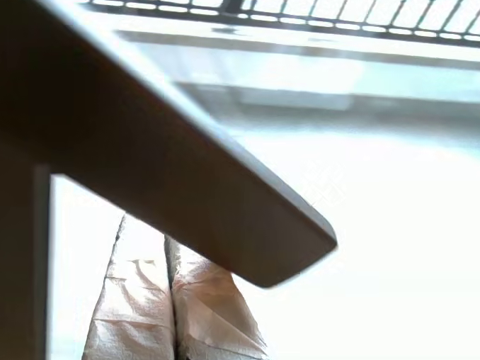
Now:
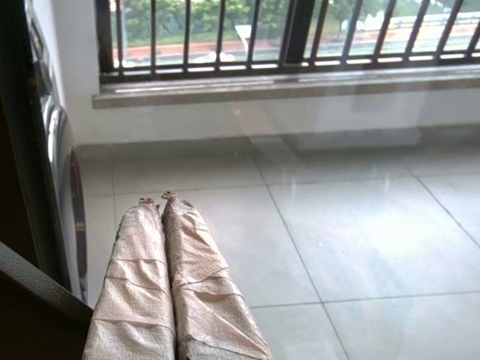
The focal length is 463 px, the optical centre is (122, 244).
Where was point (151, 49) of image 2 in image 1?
out of view
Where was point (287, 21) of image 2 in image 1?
out of view
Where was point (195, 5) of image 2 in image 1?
out of view
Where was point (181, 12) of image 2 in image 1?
out of view
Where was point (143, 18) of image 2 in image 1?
out of view
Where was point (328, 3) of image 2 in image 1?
out of view
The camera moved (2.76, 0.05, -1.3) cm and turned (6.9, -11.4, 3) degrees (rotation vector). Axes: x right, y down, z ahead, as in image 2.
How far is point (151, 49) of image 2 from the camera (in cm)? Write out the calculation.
In image 1: out of view, so can't triangulate
Depth by eye: about 175.7 cm
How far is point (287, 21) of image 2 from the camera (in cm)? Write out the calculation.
In image 1: out of view, so can't triangulate
Depth by eye: about 170.7 cm
